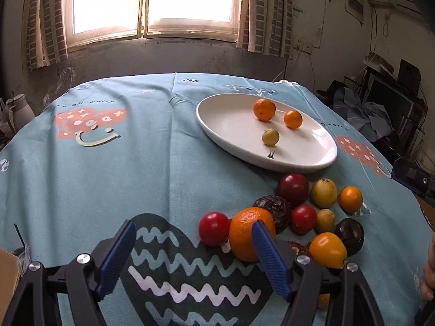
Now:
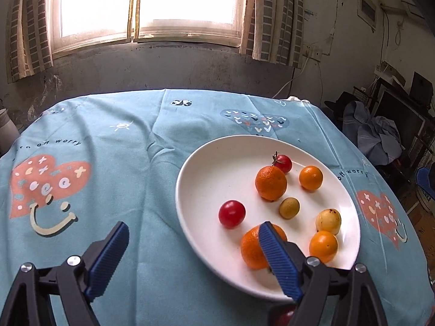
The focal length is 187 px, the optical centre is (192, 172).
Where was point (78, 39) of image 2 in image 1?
[92, 34]
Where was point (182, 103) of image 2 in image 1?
[191, 80]
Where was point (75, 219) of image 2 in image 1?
[118, 136]
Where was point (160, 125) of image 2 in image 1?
[177, 90]
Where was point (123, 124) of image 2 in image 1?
[147, 90]
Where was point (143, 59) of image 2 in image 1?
[151, 53]
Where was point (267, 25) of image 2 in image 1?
[259, 22]
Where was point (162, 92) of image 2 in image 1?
[173, 74]
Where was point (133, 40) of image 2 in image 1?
[142, 36]
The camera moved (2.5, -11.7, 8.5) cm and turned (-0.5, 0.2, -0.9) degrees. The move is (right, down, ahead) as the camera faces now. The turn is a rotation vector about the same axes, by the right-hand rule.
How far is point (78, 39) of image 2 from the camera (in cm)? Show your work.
Match in image 1: (92, 34)
Lens distortion: too large to triangulate
Estimated depth ≈ 68.5 cm
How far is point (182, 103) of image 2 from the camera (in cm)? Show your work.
Match in image 1: (191, 80)
Lens distortion: too large to triangulate
Estimated depth ≈ 45.0 cm
